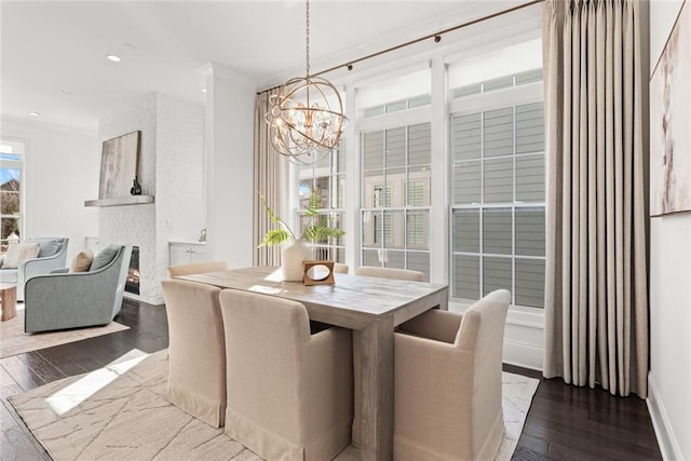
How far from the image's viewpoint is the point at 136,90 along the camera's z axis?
202 inches

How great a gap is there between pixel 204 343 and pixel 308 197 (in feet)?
8.94

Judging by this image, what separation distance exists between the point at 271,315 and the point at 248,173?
3.36m

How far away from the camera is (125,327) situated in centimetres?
406

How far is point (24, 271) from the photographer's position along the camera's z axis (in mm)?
5102

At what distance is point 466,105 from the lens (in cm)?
335

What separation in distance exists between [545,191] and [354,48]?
2.37 metres

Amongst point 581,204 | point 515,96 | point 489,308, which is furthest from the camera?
point 515,96

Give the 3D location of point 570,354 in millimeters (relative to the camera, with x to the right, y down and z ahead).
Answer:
(1640, 905, 2697)

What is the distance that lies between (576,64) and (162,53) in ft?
13.0

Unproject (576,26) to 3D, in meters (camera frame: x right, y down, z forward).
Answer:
(1.63, -1.44, 2.62)

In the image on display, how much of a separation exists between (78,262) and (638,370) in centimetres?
524

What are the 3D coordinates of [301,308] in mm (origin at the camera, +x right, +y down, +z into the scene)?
(-198, 351, 1673)

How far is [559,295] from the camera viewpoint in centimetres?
278

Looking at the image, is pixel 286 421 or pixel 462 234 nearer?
pixel 286 421

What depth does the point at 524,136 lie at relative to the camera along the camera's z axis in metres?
3.14

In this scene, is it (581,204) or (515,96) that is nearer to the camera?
(581,204)

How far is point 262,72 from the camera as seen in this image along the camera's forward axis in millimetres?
4535

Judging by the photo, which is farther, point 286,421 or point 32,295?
point 32,295

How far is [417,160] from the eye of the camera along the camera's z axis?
3689 mm

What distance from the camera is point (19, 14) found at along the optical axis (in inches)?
128

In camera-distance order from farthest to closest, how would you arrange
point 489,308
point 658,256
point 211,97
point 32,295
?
1. point 211,97
2. point 32,295
3. point 658,256
4. point 489,308

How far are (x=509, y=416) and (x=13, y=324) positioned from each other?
198 inches
